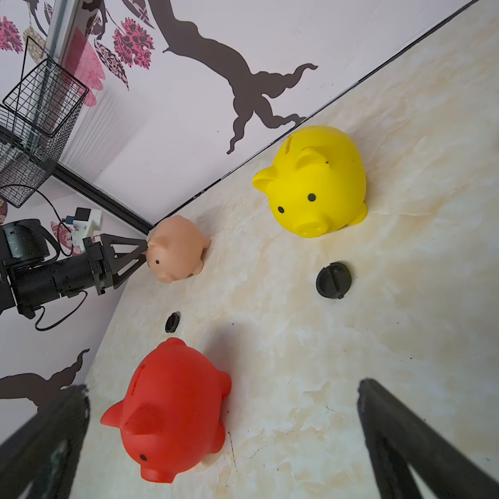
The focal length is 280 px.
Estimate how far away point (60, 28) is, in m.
0.512
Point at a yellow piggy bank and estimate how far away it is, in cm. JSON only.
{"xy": [313, 184], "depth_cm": 26.6}
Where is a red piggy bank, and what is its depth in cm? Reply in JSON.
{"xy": [166, 416], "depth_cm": 26.1}
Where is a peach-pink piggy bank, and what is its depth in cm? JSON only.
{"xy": [177, 241], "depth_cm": 51.0}
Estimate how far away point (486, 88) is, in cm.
27.3
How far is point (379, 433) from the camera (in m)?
0.085
